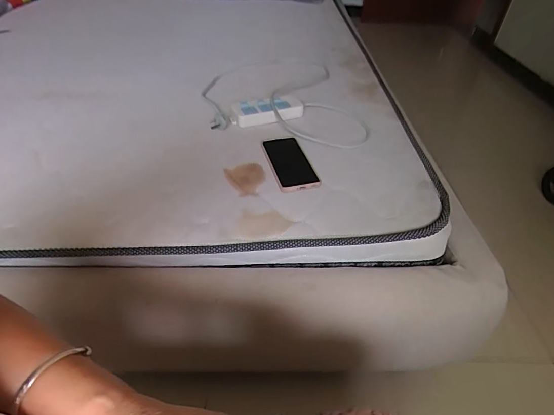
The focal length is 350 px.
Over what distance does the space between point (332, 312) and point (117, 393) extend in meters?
0.390

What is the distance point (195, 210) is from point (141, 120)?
0.351 m

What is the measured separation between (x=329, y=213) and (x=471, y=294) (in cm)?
25.7

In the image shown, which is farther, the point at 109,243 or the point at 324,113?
the point at 324,113

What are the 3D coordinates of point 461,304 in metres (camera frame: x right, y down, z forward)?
(0.295, 0.156, 0.566)

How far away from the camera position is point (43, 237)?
0.572 metres

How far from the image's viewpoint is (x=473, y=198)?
176.7 cm

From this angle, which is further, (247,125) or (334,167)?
(247,125)

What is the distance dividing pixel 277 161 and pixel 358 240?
0.260m

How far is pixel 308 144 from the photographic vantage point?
773 mm

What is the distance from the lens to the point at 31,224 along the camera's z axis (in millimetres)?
589

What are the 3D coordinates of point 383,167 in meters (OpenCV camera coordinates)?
(0.212, -0.080, 0.704)

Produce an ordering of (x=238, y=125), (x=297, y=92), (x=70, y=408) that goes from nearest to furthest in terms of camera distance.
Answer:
(x=70, y=408), (x=238, y=125), (x=297, y=92)

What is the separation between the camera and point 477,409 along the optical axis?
772mm

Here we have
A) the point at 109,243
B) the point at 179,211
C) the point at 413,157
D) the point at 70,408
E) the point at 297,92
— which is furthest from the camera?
the point at 297,92

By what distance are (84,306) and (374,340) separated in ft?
1.538

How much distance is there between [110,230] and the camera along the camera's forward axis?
0.572 meters

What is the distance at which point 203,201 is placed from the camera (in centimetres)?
62.4

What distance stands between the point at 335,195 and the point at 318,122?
308mm

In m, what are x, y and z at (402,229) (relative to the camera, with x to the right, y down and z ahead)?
(0.205, 0.036, 0.576)

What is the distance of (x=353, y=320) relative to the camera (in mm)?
580

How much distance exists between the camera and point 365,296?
570mm

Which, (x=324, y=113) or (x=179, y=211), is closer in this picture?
(x=179, y=211)
